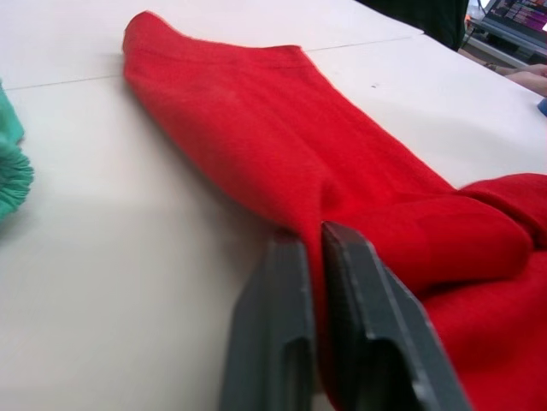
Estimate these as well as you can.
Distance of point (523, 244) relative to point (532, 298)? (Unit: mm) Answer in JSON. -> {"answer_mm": 18}
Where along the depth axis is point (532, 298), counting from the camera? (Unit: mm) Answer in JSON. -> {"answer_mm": 107}
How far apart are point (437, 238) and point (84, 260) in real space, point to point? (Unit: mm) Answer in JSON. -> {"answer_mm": 106}
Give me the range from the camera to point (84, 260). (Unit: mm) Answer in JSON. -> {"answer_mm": 97}
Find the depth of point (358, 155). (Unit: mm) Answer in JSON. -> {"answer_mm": 169}
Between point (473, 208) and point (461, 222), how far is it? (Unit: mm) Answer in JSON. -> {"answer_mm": 11}
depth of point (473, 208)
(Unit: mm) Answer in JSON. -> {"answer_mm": 117}
